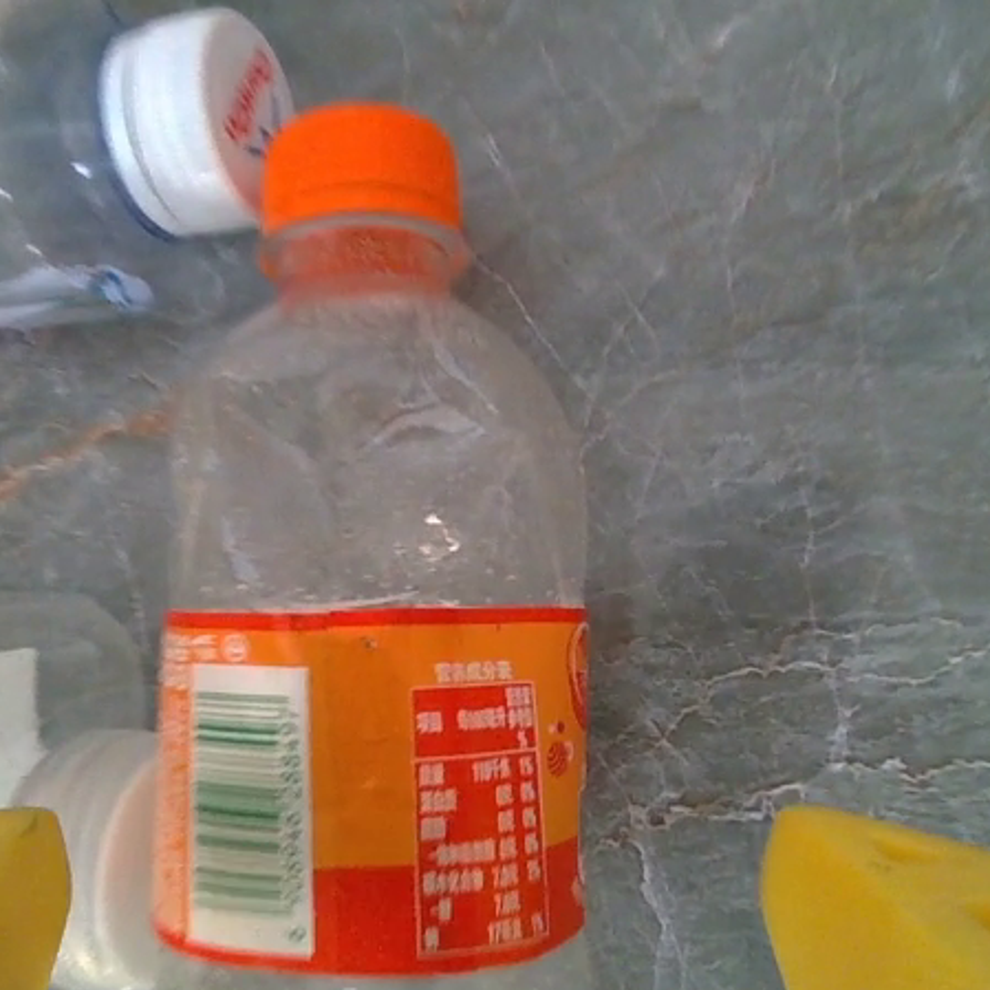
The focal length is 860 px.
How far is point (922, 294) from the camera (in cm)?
12.7
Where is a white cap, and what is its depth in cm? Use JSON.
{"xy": [197, 100], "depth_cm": 12.5}
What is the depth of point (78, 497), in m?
0.18
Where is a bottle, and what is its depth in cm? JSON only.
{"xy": [369, 898], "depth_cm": 9.6}
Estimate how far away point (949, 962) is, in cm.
6.3
